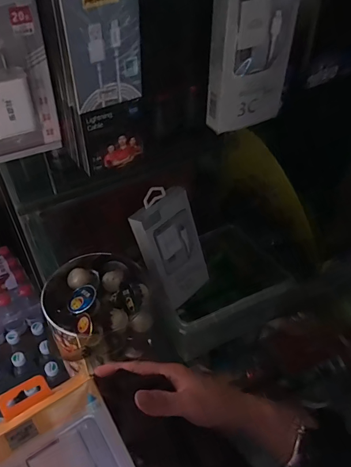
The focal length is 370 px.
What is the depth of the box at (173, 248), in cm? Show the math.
Edges: (152, 187), (184, 304)
Actual span ~ 18.4 cm
Apparent span = sqrt((184 - 152)**2 + (304 - 187)**2) = 121 px
Distance = focal length * actual span / apparent span = 370 * 18.4 / 121 = 56.3 cm
